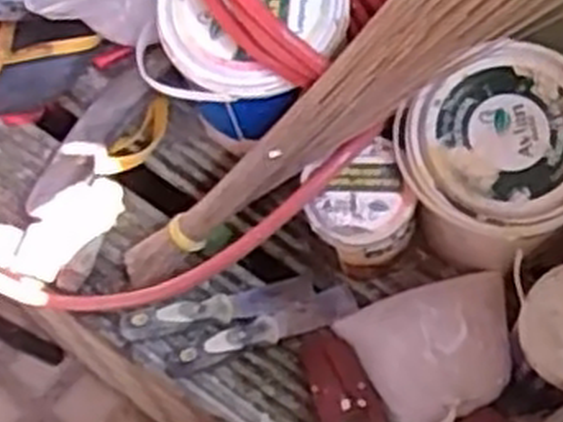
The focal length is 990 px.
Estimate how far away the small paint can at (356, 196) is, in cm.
95.0
